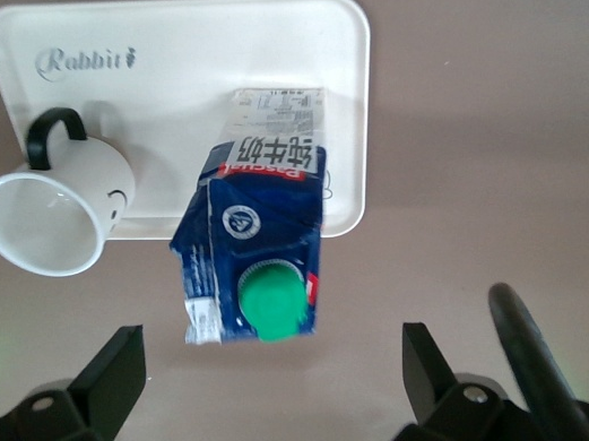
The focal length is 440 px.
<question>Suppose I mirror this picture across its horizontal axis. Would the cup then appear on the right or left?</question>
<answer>left</answer>
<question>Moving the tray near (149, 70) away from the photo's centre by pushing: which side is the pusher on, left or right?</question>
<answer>right</answer>
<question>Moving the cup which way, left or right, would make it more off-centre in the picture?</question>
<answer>left</answer>
